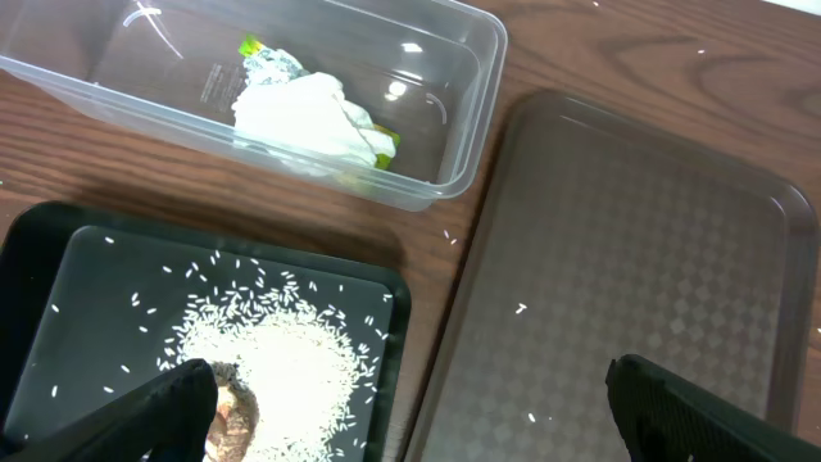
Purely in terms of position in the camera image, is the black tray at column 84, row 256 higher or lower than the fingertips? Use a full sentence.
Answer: In the camera image, the black tray at column 84, row 256 appears higher than the fingertips.
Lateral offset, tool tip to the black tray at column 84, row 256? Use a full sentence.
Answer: The lateral move that lines the hand up with the black tray at column 84, row 256 is 24.8 centimeters to the left.
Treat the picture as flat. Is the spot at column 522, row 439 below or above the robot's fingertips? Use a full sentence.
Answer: The spot at column 522, row 439 appears below the robot's fingertips in the picture.
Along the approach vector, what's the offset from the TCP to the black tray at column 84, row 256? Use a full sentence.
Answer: The gripper's remaining advance to be level with the black tray at column 84, row 256 is 19.9 centimeters.
